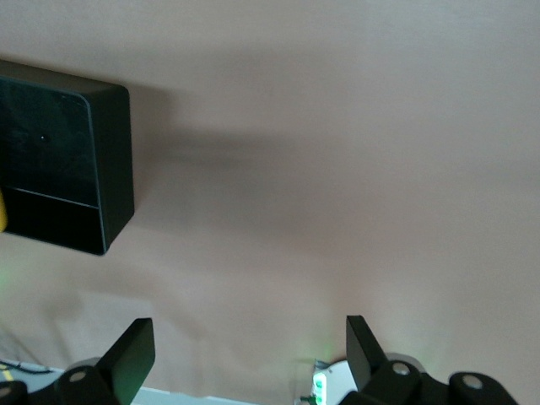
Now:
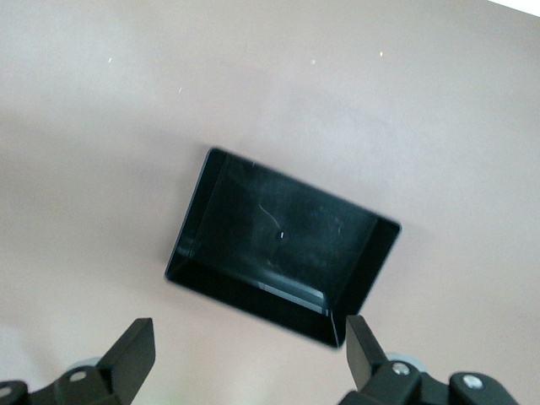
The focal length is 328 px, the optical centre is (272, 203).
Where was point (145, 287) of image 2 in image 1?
[266, 234]
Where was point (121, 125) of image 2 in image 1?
[174, 29]
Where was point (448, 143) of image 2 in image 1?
out of view
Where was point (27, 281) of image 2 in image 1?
[137, 254]
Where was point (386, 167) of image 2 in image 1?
out of view
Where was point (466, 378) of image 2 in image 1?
on the gripper
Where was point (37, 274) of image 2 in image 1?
[144, 245]
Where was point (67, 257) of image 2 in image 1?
[167, 221]
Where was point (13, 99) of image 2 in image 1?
[28, 42]
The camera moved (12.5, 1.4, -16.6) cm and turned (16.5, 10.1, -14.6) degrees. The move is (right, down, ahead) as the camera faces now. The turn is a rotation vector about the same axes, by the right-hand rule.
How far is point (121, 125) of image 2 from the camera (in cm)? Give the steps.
Same point in image 1: (174, 29)
Lens distortion: small
Without the rotation = (174, 29) rotated by (-16.5, -10.1, 14.6) degrees = (157, 106)
Disparity in x = 157 - 121 = 36 px
Pixels from centre = 157 - 272 = -115 px
Depth = (focal length * move right - pixels from centre * move ahead) / disparity = (328 * 12.5 - (-115) * (-16.6)) / 36 = (4100 - 1909) / 36 = 2191 / 36 = 60.9 cm
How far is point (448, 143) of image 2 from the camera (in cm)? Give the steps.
Same point in image 1: out of view, so can't triangulate
Depth by eye ≈ 55.5 cm
